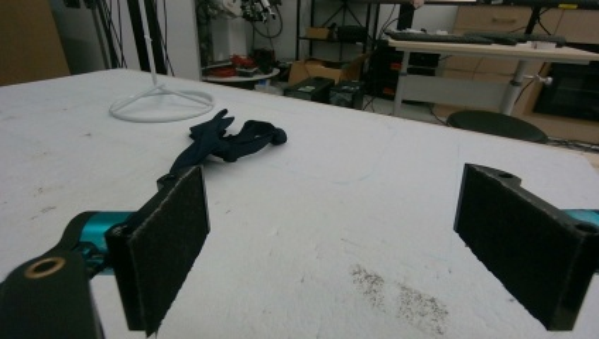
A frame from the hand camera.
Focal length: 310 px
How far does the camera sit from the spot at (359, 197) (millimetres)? 245 mm
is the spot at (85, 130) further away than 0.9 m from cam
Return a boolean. false
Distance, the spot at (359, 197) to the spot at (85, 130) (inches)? 12.4 in
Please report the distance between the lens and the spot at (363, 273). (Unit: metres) 0.176 m
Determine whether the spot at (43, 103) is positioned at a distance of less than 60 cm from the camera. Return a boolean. true
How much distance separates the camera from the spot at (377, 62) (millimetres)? 2740 mm
